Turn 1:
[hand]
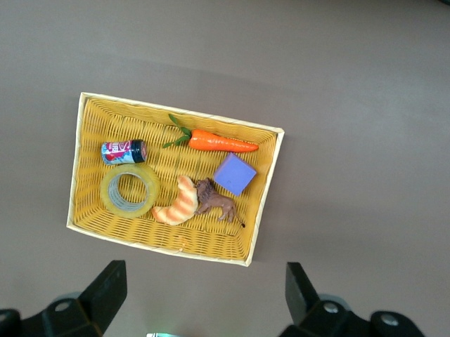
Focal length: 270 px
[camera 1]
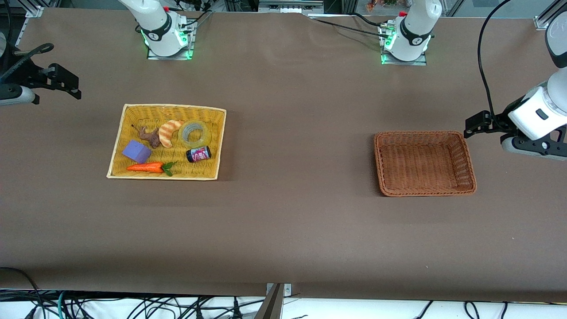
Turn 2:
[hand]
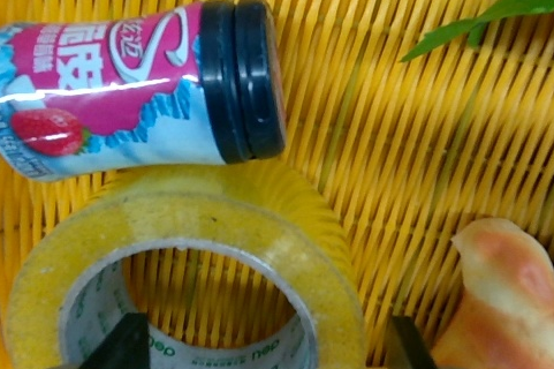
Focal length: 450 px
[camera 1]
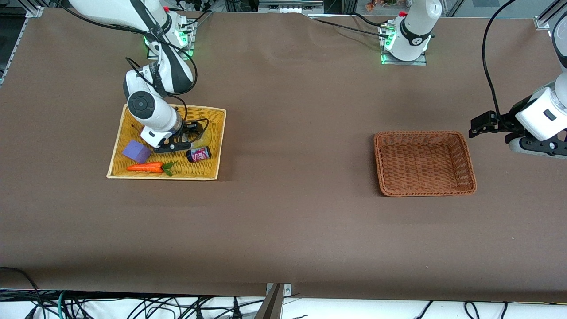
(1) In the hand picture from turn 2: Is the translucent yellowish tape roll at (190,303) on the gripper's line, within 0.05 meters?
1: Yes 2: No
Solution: 1: Yes
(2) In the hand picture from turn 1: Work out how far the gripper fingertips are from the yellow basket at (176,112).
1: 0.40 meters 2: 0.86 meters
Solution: 1: 0.40 meters
